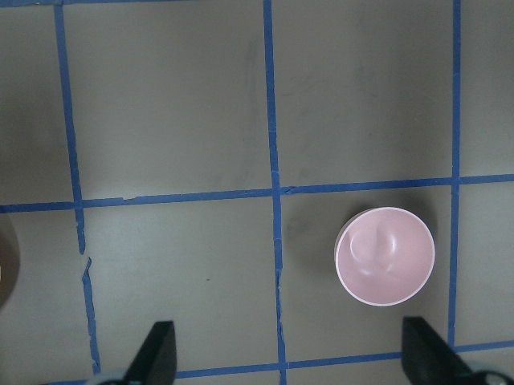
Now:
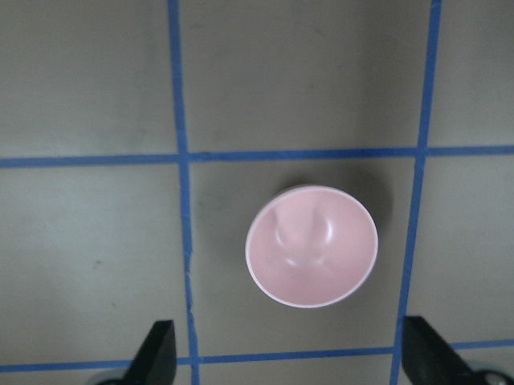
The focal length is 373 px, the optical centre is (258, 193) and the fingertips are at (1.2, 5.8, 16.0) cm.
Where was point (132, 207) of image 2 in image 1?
[237, 232]
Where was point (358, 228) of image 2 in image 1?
[417, 239]
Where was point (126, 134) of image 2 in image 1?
[234, 175]
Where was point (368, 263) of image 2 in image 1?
[428, 267]
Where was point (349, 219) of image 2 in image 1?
[409, 233]
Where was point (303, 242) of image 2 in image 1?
[372, 256]
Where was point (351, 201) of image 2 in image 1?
[411, 217]
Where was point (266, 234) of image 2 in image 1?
[344, 249]
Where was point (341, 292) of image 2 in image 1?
[409, 292]
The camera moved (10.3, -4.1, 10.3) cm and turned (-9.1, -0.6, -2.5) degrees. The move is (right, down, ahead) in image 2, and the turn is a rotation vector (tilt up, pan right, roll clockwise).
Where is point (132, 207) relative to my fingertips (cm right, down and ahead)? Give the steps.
Same point in image 1: (237, 232)
Lens distortion: small
With the camera's turn undone = (237, 232) rotated by (9.1, 0.6, 2.5) degrees = (241, 172)
Disparity in x = 241 - 132 = 109 px
Pixels from centre = 241 - 258 = -17 px
Depth = (focal length · move right - pixels from centre · move ahead) / disparity = (373 · 10.3 - (-17) · 10.3) / 109 = (3841.9 - (-175.1)) / 109 = 4017 / 109 = 36.9 cm
Right of the camera = (x - centre x) · depth / focal length = (132 - 258) · 36.9 / 373 = -12.5 cm
Down from the camera = (y - centre y) · depth / focal length = (207 - 193) · 36.9 / 373 = 1.4 cm
From the fingertips = (right, down, depth) - fingertips = (-12.5, 1.4, 36.9) - (1.2, 5.8, 16.0) = (-13.7, -4.4, 20.9) cm
If I closed now, would that point be between the fingertips? no
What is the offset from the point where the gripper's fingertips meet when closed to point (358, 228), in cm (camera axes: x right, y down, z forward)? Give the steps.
Same point in image 1: (417, 239)
Lens distortion: small
With the camera's turn undone = (417, 239) rotated by (9.1, 0.6, 2.5) degrees = (419, 187)
Disparity in x = 419 - 358 = 61 px
Pixels from centre = 419 - 258 = 161 px
Depth = (focal length · move right - pixels from centre · move ahead) / disparity = (373 · 10.3 - 161 · 10.3) / 61 = (3841.9 - 1658.3) / 61 = 2183.6 / 61 = 35.8 cm
Right of the camera = (x - centre x) · depth / focal length = (358 - 258) · 35.8 / 373 = 9.6 cm
Down from the camera = (y - centre y) · depth / focal length = (228 - 193) · 35.8 / 373 = 3.4 cm
From the fingertips = (right, down, depth) - fingertips = (9.6, 3.4, 35.8) - (1.2, 5.8, 16.0) = (8.4, -2.4, 19.8) cm
If I closed now, would that point be between the fingertips? no
